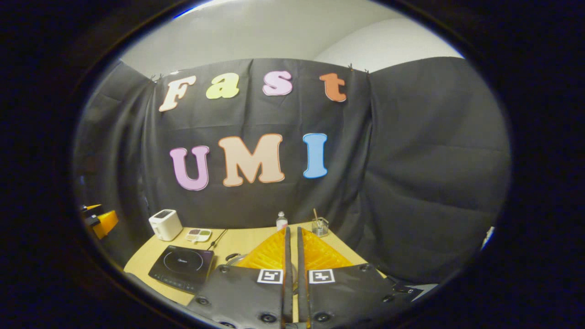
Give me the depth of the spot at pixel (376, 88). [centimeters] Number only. 82.4
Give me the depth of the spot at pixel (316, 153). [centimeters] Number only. 91.5
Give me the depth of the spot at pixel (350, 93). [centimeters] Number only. 89.5
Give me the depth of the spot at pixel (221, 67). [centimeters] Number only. 70.2
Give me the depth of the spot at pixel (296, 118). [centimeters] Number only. 85.9
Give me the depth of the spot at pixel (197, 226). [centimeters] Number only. 79.9
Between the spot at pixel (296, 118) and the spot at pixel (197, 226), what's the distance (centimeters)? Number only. 107.1
